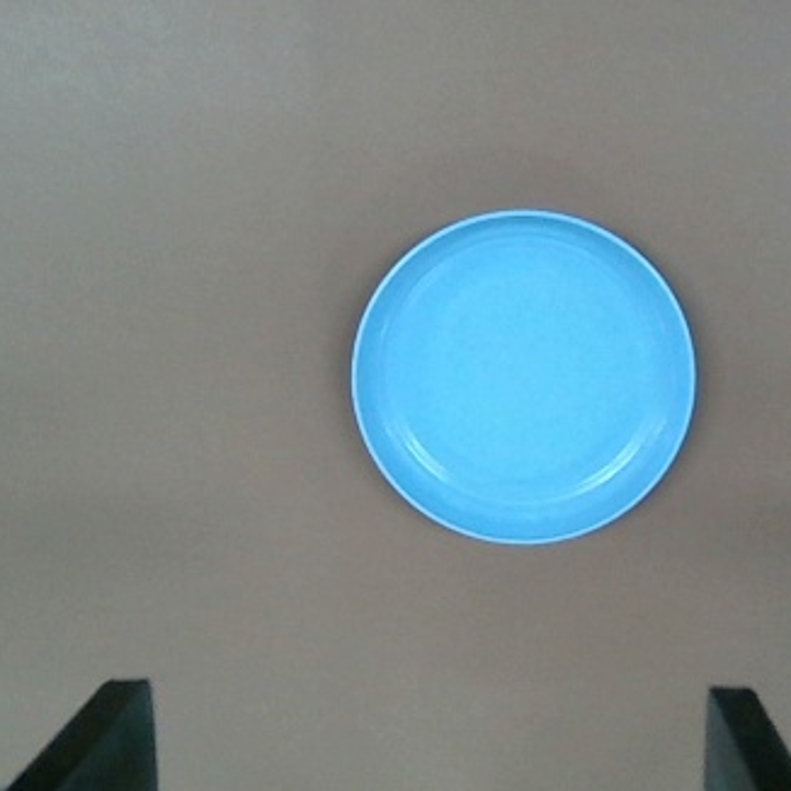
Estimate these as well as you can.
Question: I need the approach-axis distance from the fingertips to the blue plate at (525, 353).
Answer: approx. 40.1cm

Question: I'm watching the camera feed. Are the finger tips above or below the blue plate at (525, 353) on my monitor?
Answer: below

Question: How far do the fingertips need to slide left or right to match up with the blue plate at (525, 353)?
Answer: right by 2.9cm

